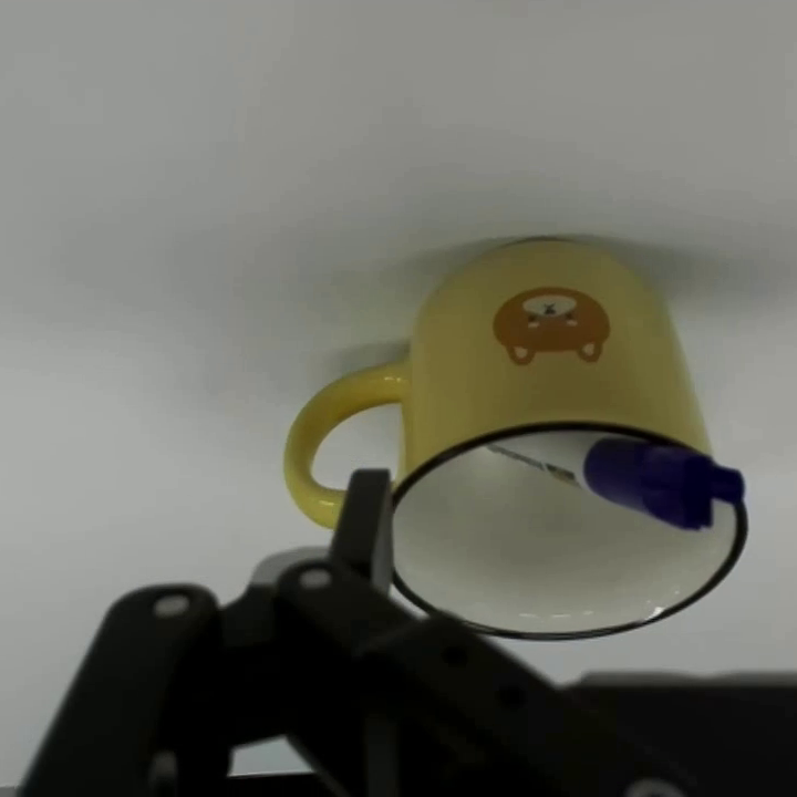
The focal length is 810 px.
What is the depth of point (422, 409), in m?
0.215
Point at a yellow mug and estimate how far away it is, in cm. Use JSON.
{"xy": [542, 366], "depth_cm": 19.9}
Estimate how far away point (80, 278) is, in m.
0.260
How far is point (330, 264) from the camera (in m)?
0.254
